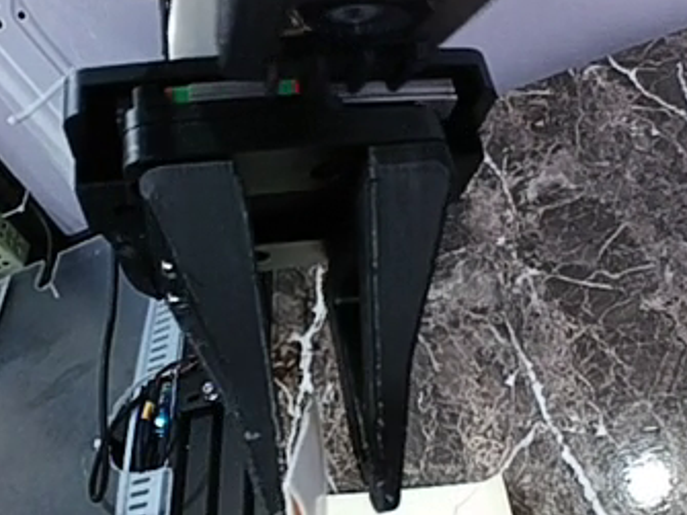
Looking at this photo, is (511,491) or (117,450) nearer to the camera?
(511,491)

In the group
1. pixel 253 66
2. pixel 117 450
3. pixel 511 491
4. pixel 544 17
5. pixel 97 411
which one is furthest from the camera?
pixel 544 17

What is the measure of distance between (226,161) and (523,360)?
34.3cm

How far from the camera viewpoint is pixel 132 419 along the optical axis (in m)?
0.548

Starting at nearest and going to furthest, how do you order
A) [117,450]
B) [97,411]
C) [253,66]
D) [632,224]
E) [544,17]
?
[253,66] → [632,224] → [117,450] → [97,411] → [544,17]

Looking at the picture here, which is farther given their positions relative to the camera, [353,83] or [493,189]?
[493,189]

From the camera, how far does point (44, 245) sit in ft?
2.558

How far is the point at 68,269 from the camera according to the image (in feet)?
2.463

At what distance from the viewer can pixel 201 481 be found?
0.478 metres

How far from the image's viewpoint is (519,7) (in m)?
0.616

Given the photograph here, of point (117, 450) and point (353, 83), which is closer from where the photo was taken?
point (353, 83)

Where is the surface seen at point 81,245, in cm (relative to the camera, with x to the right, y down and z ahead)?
(-30.2, -1.4, 77.3)

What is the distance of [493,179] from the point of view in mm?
573

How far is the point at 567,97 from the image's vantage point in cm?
60.5

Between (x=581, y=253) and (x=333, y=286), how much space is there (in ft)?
1.115

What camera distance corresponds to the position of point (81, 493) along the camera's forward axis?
0.513 m

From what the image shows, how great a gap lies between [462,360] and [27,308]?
51.0 cm

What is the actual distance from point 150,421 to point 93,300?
0.202m

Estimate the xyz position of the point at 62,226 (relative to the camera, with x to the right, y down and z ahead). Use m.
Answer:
(-0.330, -0.036, 0.782)

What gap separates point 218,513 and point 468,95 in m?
0.374

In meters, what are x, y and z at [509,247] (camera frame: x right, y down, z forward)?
(0.124, -0.008, 0.515)

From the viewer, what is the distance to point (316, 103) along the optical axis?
6.01 inches

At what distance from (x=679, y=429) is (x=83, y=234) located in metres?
0.666
